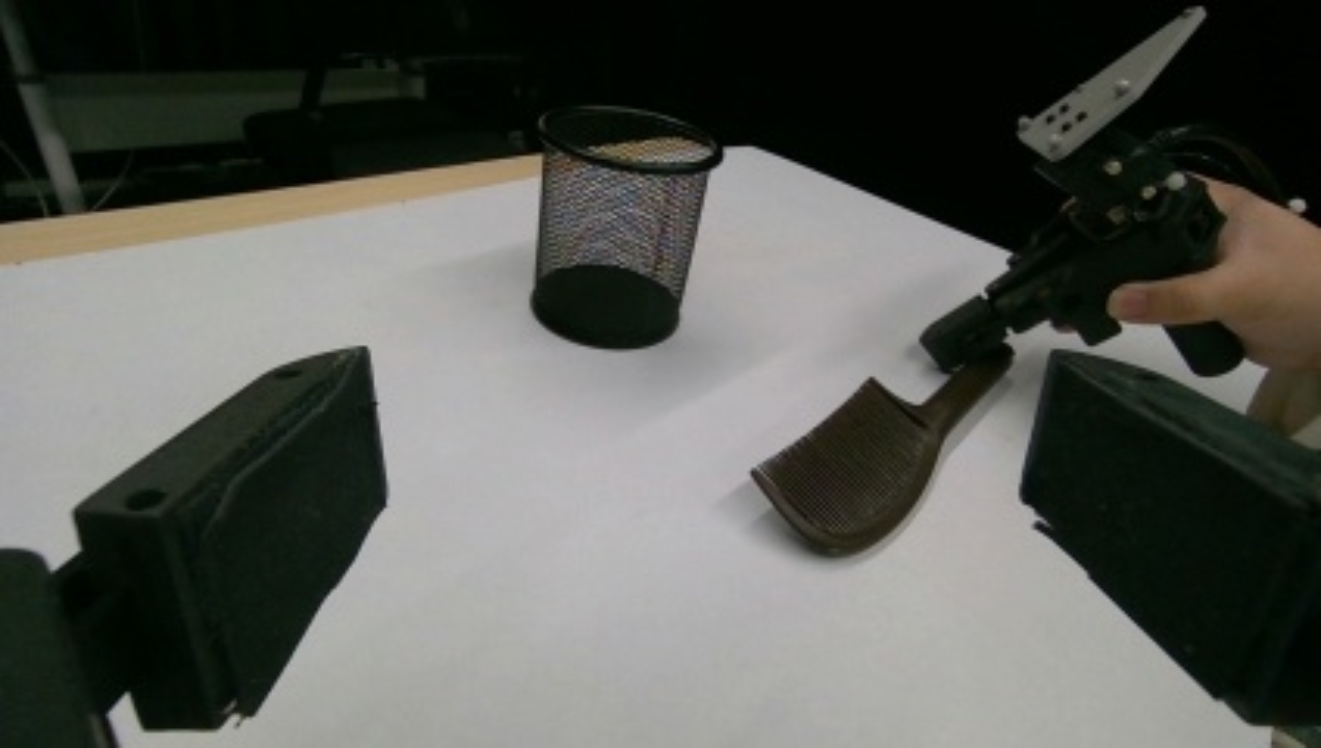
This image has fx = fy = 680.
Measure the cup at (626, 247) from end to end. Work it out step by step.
True span ≈ 12.7 cm
Endpoints: (623, 348), (631, 111)
Apparent span = √((631 − 623)² + (348 − 111)²) = 237 px
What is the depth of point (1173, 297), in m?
0.30
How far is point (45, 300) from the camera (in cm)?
30.7
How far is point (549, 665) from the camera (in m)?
0.20
